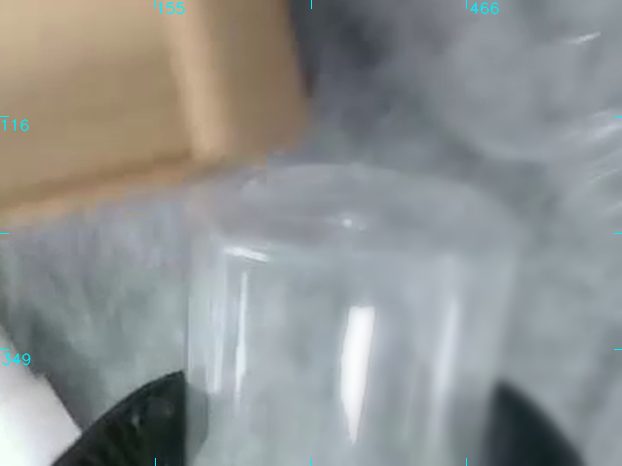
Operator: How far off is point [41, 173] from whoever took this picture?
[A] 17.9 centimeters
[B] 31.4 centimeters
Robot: A
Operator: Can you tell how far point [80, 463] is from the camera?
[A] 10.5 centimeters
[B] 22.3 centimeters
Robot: A
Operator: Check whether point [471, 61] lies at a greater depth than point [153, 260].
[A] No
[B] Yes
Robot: A
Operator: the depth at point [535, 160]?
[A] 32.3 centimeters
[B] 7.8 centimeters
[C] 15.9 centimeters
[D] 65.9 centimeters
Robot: C
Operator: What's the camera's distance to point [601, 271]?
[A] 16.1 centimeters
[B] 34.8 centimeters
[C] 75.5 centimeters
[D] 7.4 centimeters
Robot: A
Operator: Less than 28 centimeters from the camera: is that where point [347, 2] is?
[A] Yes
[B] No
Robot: A
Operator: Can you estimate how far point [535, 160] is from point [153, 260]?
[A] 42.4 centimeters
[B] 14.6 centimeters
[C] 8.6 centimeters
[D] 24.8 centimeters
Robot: C
